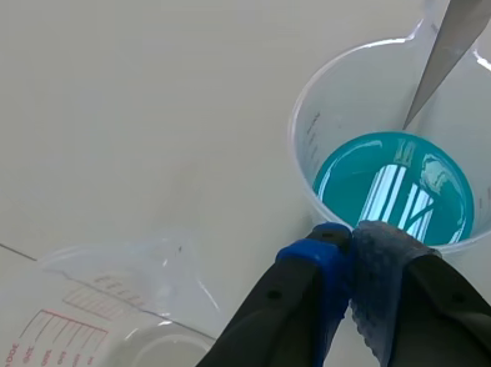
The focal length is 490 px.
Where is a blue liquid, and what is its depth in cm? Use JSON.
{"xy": [392, 177], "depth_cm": 24.6}
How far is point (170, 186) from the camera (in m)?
0.271
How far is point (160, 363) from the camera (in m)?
0.235
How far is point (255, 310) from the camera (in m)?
0.090
